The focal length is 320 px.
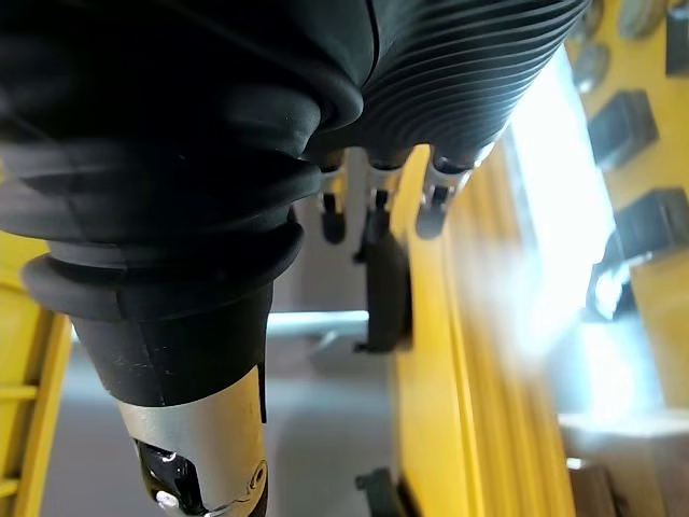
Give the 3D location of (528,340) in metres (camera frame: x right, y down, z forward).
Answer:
(0.145, 0.051, 0.252)

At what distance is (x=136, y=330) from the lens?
60 millimetres

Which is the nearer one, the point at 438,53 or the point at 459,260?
the point at 438,53

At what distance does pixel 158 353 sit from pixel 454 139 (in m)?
0.09

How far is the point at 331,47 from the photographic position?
56mm

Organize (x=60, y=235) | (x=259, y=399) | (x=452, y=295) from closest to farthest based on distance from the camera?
1. (x=60, y=235)
2. (x=259, y=399)
3. (x=452, y=295)

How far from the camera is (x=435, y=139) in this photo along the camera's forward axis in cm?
8.8

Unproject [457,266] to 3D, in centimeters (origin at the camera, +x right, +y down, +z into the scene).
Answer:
(8.0, -0.5, 22.1)

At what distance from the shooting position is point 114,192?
1.91 inches

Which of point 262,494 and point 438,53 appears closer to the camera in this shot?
point 438,53

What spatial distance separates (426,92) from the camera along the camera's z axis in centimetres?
7.2

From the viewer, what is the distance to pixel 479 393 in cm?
22.8

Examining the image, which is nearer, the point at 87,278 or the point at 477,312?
the point at 87,278

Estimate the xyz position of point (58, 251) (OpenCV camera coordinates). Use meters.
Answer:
(-0.047, -0.004, 0.054)

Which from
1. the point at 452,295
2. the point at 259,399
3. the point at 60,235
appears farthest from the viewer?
the point at 452,295

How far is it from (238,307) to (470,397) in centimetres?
20.9

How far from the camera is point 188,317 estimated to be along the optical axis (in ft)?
0.20

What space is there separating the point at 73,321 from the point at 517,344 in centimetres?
26.4

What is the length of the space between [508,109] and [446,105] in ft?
0.07

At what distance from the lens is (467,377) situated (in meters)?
0.23

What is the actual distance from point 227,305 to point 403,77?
6.1cm

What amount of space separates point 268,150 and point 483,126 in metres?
0.06

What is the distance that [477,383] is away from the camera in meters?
0.23
